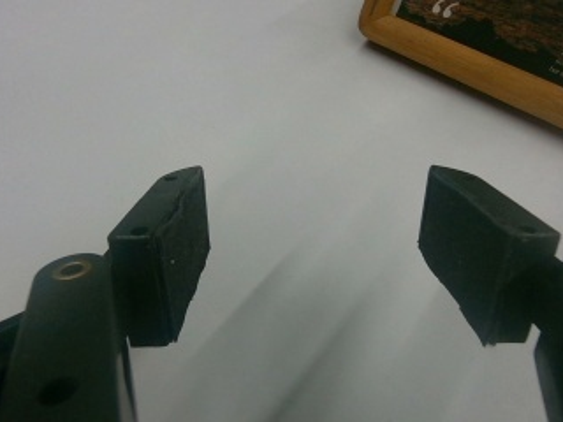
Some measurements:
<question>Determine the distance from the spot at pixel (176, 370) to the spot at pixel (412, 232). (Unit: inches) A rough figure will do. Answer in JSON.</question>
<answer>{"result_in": 4}</answer>
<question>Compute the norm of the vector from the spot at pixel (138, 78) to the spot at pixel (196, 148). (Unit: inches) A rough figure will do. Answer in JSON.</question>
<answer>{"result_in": 2}</answer>
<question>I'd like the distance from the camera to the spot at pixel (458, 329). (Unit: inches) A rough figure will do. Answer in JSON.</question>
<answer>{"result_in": 5}</answer>
